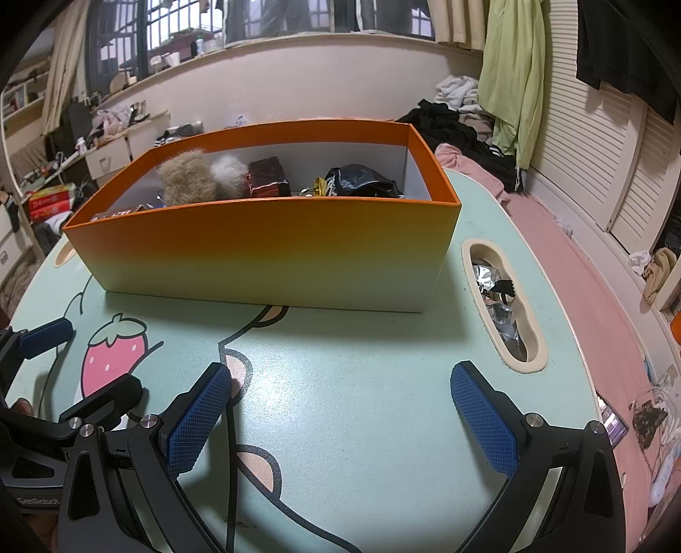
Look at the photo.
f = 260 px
**Say whether the spot at (284, 250) sits closer to the lens than the black packet at (361, 180) does.**
Yes

**Give the depth of the tan furry ball at (187, 179) relative to the camera.**
The tan furry ball at (187, 179) lies at roughly 146 mm from the camera.

**Where along the depth axis is the spot at (286, 93), counting from the camera?**
From the lens, the spot at (286, 93) is about 1087 mm away.

**i need the depth for the spot at (237, 129)**
From the lens, the spot at (237, 129) is about 173 mm away.

**depth check: the dark red packet at (268, 176) beyond the spot at (381, 240)?**
Yes

**How much distance lies between the black packet at (361, 180) and the spot at (286, 93), point to point?**
The black packet at (361, 180) and the spot at (286, 93) are 1378 mm apart.

**How far is the tan furry ball at (187, 179) located from the dark red packet at (268, 176)?**
The dark red packet at (268, 176) lies at a distance from the tan furry ball at (187, 179) of about 59 mm.

**which is nearer, the spot at (165, 113) or the spot at (121, 335)**
In this photo, of the spot at (165, 113) and the spot at (121, 335), the one closer to the camera is the spot at (121, 335).

